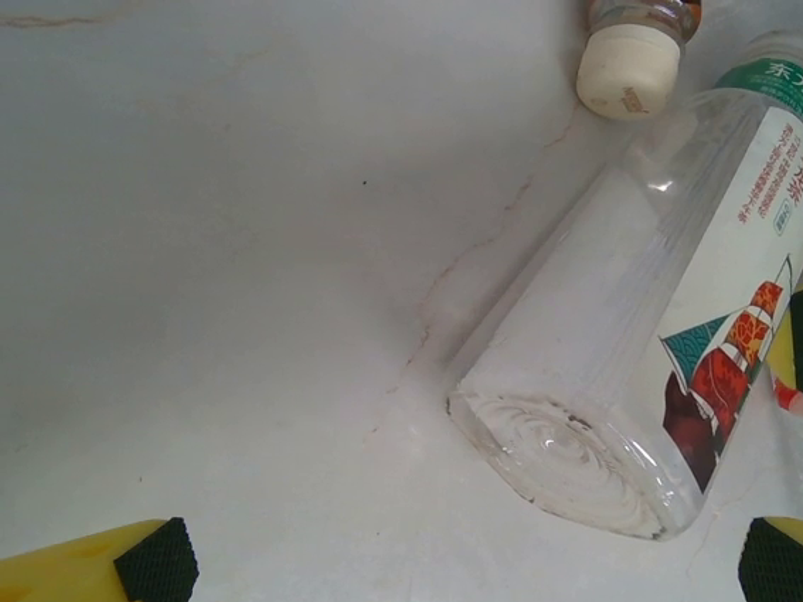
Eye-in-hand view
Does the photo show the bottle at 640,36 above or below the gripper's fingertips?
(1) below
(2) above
2

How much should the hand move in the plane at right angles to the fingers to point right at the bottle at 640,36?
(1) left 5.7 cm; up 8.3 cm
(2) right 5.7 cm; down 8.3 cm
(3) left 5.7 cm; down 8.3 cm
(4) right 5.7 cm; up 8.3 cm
4

